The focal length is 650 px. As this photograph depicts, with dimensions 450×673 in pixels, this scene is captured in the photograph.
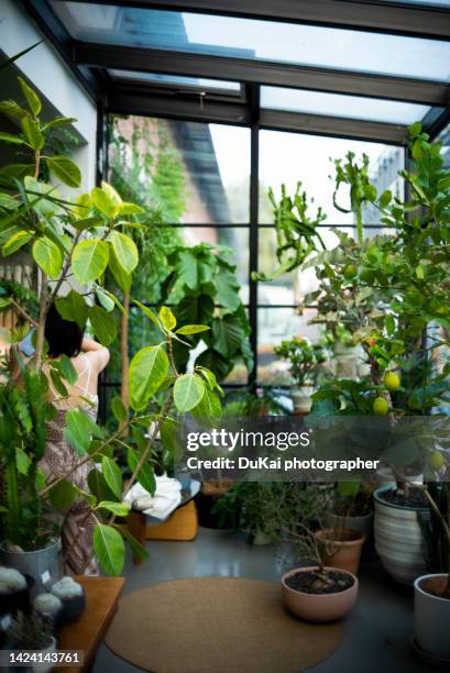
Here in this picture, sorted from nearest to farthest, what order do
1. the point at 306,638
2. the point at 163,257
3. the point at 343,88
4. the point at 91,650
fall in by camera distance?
the point at 91,650 → the point at 306,638 → the point at 343,88 → the point at 163,257

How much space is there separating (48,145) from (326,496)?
111 inches

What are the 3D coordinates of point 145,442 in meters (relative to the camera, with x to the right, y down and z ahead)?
(-0.23, 0.31, 1.92)

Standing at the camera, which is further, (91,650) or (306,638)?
(306,638)

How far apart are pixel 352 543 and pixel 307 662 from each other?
0.96m

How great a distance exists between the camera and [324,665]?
272 centimetres

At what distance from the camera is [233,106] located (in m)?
5.60

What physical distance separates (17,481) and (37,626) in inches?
13.8

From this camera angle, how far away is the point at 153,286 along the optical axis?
5.65 metres

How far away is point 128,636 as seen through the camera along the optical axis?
3.01m

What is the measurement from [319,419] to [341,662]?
1.02 meters

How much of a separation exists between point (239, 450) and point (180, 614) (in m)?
1.80

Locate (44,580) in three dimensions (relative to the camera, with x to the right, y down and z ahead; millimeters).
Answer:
(-419, 566, 1519)

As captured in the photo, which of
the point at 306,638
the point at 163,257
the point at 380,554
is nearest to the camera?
the point at 306,638

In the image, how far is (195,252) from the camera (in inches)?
206

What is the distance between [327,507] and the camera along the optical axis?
12.1ft

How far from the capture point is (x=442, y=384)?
2799 mm

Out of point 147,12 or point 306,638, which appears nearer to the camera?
point 306,638

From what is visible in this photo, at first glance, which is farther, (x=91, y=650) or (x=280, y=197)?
(x=280, y=197)

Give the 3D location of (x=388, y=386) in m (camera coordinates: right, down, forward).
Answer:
(0.66, 0.20, 2.64)

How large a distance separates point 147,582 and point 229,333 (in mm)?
2152

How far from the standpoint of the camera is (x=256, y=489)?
418 centimetres

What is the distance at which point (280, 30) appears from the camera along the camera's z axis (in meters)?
4.03
